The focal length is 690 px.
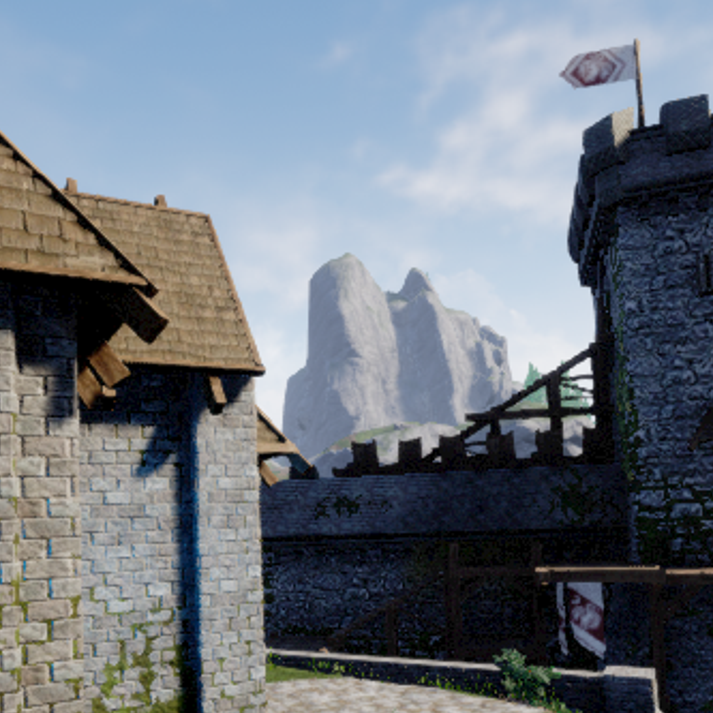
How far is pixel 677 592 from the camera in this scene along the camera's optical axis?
25.2 m

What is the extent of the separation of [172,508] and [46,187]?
182 inches

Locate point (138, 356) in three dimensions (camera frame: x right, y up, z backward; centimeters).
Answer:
(-301, -4, -925)

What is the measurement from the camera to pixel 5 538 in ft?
17.9

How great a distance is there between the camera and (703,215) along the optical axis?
93.5 feet

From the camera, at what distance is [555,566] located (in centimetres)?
2590

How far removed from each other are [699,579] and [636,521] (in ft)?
12.7

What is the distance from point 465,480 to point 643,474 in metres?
6.83

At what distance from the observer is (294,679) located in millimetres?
14746

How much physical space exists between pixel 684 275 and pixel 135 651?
2560 centimetres

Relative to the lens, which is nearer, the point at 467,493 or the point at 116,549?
the point at 116,549

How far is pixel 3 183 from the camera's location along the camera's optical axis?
663 cm

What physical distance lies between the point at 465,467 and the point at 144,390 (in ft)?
75.3

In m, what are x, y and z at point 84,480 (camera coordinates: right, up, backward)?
(-3.73, -1.71, -8.89)

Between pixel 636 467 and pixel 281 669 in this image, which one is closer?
pixel 281 669

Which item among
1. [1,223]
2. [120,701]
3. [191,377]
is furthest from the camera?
[191,377]

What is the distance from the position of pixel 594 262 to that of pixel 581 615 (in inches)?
711

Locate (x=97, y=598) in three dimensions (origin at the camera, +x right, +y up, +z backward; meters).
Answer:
(-3.53, -3.29, -8.58)

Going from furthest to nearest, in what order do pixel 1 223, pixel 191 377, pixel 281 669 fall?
pixel 281 669, pixel 191 377, pixel 1 223

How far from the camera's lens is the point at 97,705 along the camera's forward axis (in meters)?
8.23

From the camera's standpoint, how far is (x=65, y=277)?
6000 mm

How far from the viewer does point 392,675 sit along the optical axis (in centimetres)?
1668

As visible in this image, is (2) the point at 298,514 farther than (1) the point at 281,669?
Yes
